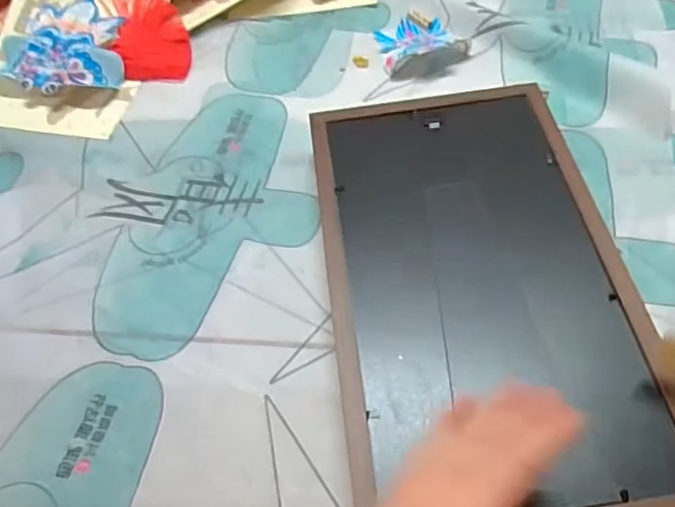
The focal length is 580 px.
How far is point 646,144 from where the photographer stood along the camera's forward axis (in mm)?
495

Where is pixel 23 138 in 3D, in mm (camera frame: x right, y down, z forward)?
(-309, -113, 580)

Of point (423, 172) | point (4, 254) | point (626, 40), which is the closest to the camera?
point (423, 172)

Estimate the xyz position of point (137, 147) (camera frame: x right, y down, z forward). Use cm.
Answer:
(-19.1, -10.2, 56.0)

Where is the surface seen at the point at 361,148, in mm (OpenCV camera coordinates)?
(20, -86, 466)

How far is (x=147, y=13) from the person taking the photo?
0.639m

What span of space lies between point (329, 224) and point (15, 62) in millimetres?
419

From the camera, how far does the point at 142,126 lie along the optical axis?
1.894 ft

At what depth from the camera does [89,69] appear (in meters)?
0.606

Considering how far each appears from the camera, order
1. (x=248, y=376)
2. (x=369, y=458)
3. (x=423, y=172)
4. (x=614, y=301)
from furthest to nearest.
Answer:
(x=423, y=172) > (x=248, y=376) > (x=614, y=301) > (x=369, y=458)

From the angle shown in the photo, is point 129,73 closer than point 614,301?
No

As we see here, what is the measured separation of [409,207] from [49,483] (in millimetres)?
308

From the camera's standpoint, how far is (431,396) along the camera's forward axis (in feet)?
1.128

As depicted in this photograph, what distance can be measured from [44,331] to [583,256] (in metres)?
0.403

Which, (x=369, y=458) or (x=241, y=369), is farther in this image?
(x=241, y=369)

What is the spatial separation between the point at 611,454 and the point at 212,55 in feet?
1.776

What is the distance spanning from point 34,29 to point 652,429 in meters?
0.681

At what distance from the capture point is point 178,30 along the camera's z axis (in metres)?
0.636

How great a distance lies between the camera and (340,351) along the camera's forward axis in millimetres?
366

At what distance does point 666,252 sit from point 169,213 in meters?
0.408

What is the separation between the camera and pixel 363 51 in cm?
61.4

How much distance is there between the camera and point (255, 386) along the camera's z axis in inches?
15.94
